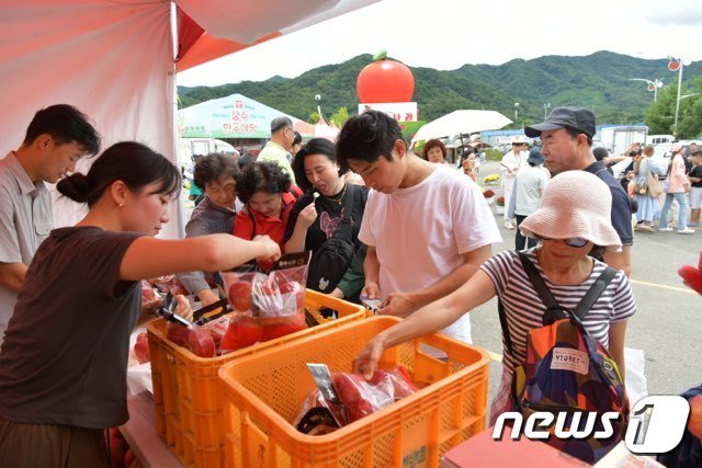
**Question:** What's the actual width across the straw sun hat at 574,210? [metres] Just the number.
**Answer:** 0.26

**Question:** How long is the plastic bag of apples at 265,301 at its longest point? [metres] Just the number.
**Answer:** 0.39

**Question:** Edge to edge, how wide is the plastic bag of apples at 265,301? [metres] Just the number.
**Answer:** 0.27

